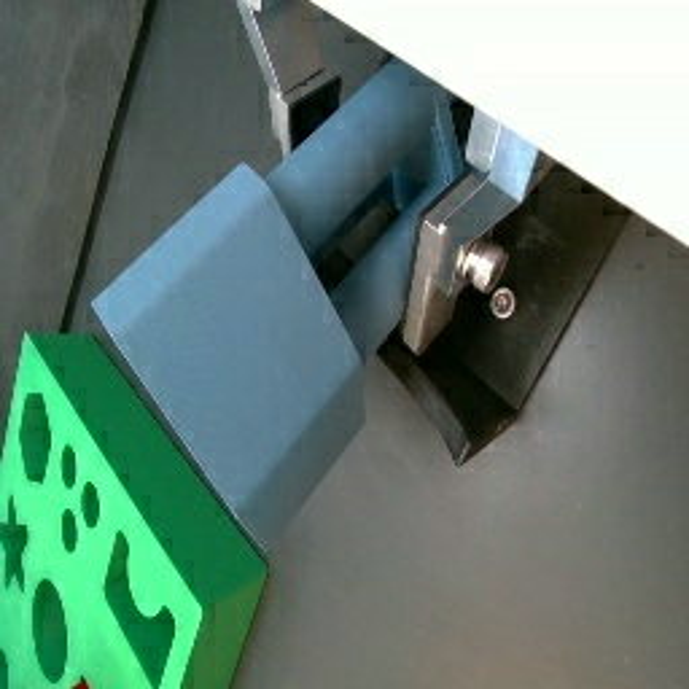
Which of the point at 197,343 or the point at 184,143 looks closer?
the point at 197,343

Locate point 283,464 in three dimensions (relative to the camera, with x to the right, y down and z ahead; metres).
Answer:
(-0.014, 0.023, 0.110)

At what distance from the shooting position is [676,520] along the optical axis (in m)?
0.147

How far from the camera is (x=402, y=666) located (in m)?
0.202

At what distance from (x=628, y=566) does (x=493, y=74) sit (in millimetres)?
151

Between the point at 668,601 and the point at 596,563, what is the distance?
2.2 cm

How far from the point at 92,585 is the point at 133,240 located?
0.609ft

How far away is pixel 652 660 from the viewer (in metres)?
0.150

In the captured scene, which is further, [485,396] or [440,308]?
[485,396]

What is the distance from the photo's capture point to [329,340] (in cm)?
11.4

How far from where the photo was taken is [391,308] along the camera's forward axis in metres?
0.137

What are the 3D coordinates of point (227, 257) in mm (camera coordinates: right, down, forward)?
(-26, -16, 102)

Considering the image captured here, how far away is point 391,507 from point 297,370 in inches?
4.59

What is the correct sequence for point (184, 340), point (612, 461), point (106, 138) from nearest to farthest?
point (184, 340) → point (612, 461) → point (106, 138)

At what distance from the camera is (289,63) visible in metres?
0.137

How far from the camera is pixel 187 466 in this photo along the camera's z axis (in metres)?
0.282

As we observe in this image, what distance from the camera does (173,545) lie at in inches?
9.03

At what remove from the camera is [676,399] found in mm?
147

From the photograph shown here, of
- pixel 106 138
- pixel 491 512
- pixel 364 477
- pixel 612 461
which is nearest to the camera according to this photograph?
pixel 612 461

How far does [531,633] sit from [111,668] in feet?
0.770

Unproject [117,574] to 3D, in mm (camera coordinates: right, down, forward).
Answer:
(-136, 106, 259)

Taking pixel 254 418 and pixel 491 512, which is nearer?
pixel 254 418

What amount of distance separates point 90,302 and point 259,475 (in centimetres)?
32.0
